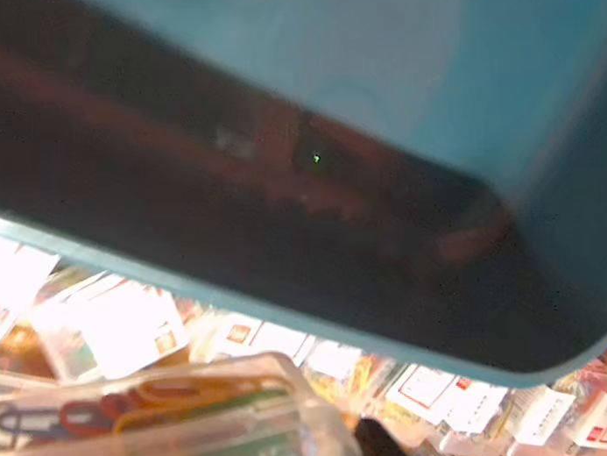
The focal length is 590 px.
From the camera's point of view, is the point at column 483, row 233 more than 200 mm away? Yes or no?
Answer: Yes
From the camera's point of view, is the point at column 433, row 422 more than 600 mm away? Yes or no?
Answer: No
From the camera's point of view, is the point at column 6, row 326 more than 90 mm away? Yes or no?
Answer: Yes
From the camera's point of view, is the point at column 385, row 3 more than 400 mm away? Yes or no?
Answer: No
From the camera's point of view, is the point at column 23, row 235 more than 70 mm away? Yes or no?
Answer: Yes
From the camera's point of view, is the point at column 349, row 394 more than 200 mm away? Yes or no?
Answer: Yes
